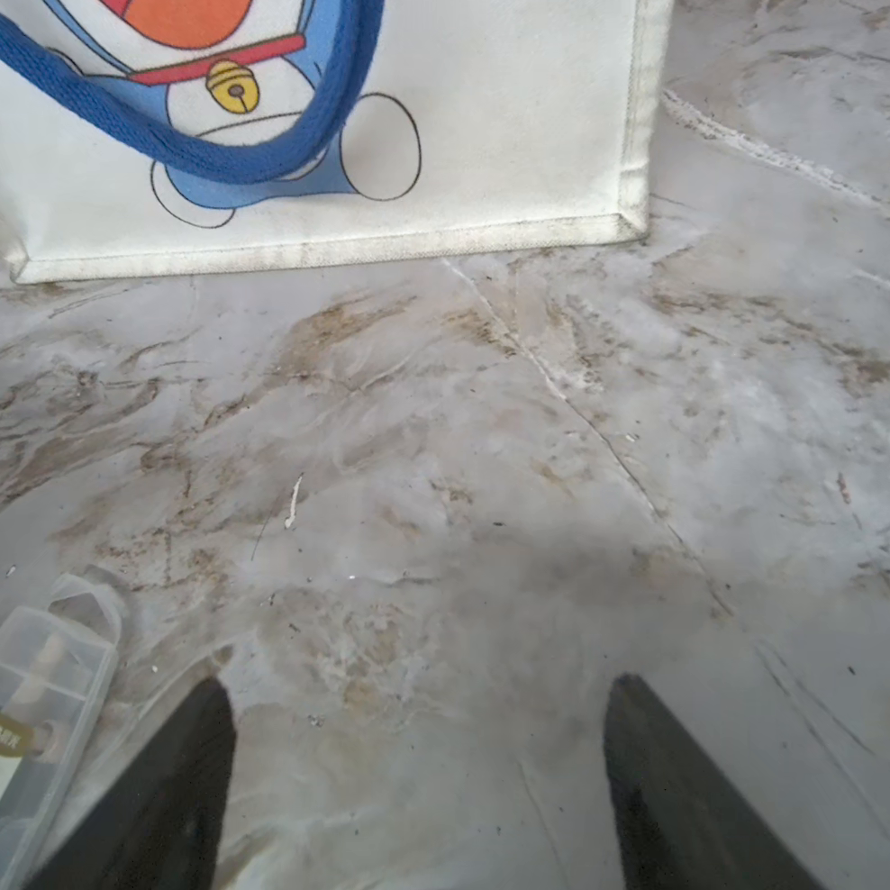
Q: sideways move needed to align with the canvas bag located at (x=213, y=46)?
A: left by 0.075 m
Q: How far above or below the gripper's pointing line is the canvas bag in the wrist camera image?
A: up by 0.086 m
Q: what is distance of the canvas bag to the camera
A: 0.214 m
